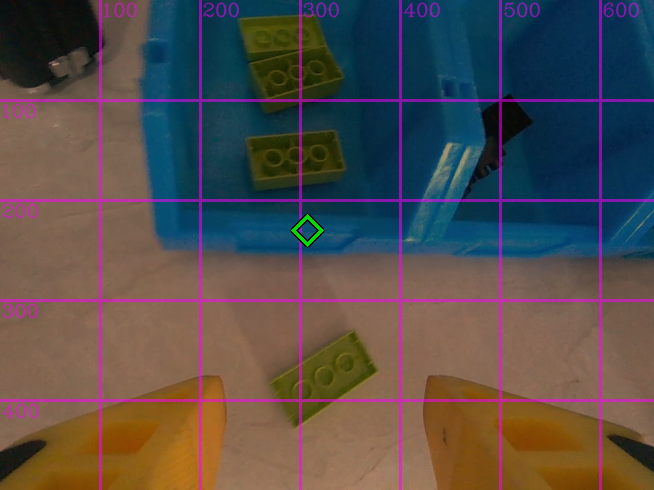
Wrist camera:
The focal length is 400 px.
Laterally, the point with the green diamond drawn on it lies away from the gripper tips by 0.008 m to the left.
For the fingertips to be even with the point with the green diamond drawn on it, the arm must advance 0.143 m.
